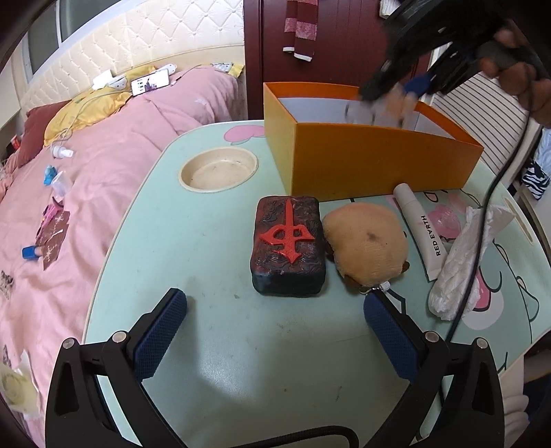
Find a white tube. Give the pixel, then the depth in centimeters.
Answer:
[422,231], 12.9 centimeters

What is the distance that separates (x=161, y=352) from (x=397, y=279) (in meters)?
0.14

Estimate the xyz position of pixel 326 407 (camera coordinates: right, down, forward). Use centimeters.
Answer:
(2.6, 8.6, 7.4)

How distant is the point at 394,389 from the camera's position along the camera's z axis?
2.97 inches

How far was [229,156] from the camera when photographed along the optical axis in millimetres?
222

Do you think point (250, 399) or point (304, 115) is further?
point (304, 115)

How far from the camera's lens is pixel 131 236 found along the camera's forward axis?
0.462 ft

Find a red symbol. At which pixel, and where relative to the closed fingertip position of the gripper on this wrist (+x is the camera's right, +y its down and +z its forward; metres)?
(288,245), offset (0.008, -0.028, -0.027)

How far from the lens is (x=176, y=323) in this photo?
92mm

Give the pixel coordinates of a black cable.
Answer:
(482, 224)

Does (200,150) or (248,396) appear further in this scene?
(200,150)

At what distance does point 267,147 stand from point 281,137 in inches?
2.71

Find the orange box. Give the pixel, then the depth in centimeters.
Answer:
(362, 155), 13.6 centimeters

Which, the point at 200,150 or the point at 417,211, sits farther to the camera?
the point at 200,150

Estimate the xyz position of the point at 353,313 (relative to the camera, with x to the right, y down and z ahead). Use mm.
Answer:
(45, 47, 107)

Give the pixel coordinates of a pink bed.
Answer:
[86, 190]

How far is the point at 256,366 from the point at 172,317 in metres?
0.05

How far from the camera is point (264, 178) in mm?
183

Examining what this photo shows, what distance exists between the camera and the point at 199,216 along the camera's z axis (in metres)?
0.15

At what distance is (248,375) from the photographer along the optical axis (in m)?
0.09

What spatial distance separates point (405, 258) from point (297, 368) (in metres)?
0.08

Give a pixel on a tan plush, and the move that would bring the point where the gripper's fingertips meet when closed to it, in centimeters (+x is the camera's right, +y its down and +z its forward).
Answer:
(367,246), offset (4.8, -2.6, -2.9)

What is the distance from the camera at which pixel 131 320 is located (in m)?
0.10
